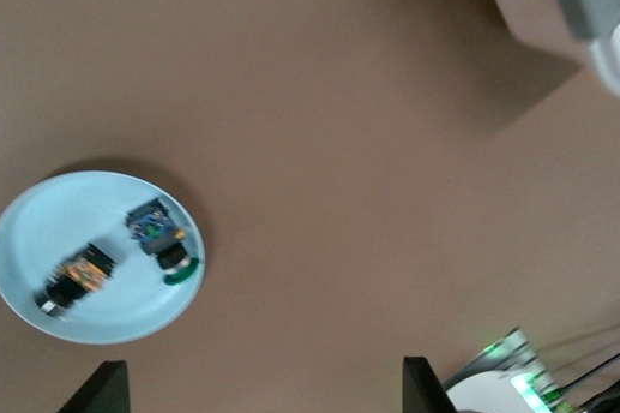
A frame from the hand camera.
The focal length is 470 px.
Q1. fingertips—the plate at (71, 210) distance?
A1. 328 mm

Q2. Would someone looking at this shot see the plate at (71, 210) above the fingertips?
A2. yes

